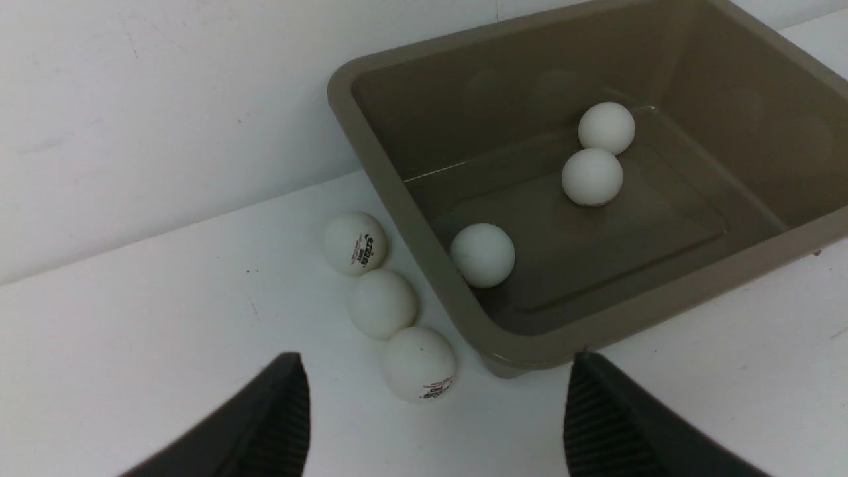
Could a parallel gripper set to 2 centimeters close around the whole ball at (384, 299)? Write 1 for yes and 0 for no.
0

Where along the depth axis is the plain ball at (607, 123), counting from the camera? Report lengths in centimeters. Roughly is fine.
42 centimeters

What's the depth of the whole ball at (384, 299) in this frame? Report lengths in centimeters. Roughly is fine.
32 centimeters

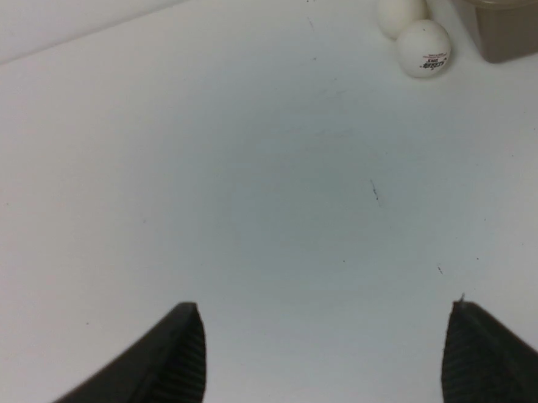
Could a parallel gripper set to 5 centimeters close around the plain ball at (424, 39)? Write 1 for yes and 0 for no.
1

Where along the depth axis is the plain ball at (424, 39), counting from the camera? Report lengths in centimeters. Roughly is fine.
39 centimeters

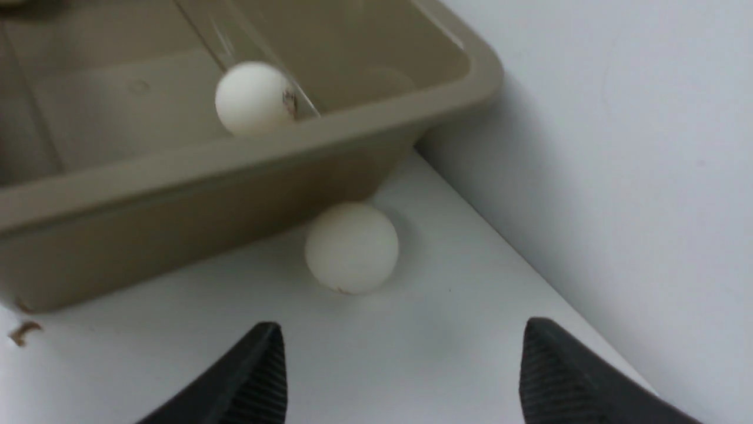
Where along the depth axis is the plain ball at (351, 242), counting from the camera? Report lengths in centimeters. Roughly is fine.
22 centimeters

